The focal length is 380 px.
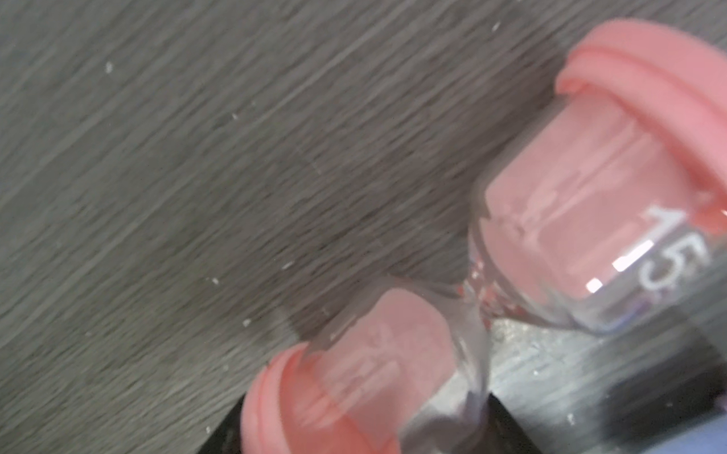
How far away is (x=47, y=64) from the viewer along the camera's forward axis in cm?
10.1

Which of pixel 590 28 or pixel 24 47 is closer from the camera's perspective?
pixel 590 28

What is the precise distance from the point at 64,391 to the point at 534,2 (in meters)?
0.179

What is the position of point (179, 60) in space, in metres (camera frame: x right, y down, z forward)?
(-0.046, -0.040, 0.096)

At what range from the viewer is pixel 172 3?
0.092 metres

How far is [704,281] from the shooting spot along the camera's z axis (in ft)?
0.312

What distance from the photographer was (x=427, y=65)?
0.088m

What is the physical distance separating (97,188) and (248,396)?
0.072m

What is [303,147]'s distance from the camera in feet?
0.324

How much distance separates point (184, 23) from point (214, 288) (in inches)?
2.66

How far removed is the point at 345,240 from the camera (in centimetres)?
10.6

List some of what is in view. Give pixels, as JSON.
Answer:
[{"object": "pink hourglass", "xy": [587, 203]}]

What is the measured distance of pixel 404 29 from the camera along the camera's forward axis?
86mm

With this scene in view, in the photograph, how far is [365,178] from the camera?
9.9cm

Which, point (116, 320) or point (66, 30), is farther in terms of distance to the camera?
point (116, 320)

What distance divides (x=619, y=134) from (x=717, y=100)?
0.52 inches

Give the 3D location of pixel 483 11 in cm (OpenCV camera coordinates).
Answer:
(2.7, -4.6, 8.2)

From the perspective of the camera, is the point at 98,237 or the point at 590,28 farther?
the point at 98,237
